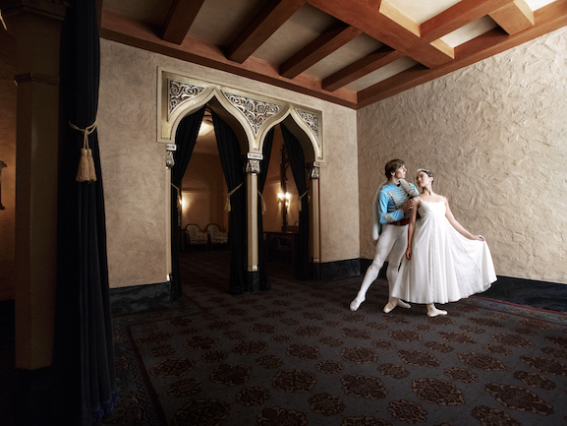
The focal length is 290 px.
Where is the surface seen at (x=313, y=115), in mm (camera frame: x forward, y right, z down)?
(5454, 558, -1798)

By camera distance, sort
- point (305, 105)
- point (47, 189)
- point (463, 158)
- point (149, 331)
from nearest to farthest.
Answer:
point (47, 189) → point (149, 331) → point (463, 158) → point (305, 105)

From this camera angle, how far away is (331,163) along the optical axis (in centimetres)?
563

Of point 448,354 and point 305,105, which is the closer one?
point 448,354

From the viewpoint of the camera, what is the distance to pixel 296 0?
311 centimetres

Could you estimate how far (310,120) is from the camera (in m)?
5.38

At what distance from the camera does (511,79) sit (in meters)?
4.01

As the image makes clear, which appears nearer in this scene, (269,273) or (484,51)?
(484,51)

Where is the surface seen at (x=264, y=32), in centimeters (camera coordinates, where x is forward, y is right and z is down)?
(365, -24, -223)

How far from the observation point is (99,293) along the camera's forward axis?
5.31ft

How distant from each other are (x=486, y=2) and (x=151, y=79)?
4.01 metres

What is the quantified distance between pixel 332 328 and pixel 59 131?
273 centimetres

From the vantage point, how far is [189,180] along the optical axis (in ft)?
36.2

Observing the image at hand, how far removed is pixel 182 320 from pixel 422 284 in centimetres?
265

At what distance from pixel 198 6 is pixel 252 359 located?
3.53 metres

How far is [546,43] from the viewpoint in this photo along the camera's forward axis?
147 inches

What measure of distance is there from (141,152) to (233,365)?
2.83m

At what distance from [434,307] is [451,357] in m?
1.18

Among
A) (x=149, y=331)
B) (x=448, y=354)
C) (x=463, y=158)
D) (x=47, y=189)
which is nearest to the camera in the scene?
(x=47, y=189)

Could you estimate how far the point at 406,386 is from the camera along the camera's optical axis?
6.26 ft

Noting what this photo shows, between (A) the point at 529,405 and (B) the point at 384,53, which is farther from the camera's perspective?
(B) the point at 384,53

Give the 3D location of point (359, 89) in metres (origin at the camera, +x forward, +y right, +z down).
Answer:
(5.70, 1.45, -2.38)

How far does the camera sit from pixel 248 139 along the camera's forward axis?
15.2ft
